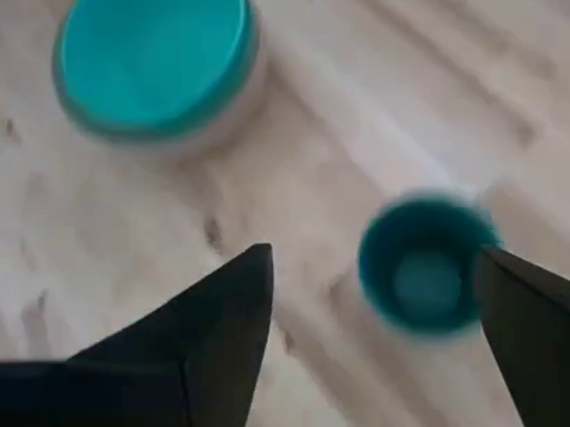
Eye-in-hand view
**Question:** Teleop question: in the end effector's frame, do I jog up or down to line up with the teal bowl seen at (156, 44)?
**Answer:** Up.

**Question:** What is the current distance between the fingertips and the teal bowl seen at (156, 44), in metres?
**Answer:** 0.309 meters.

